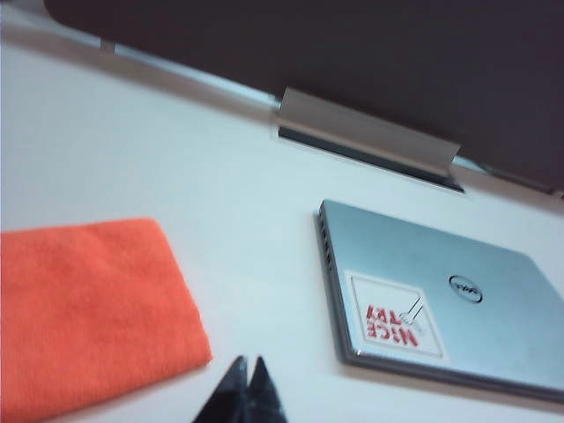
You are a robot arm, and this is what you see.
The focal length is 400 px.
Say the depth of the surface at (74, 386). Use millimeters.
About 239mm
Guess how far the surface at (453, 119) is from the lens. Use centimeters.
About 80.8cm
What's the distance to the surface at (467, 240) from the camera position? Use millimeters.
About 556mm
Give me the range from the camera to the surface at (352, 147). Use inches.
About 29.9in
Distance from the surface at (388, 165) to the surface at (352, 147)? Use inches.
About 3.0in
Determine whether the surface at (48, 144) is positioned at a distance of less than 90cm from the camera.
Yes
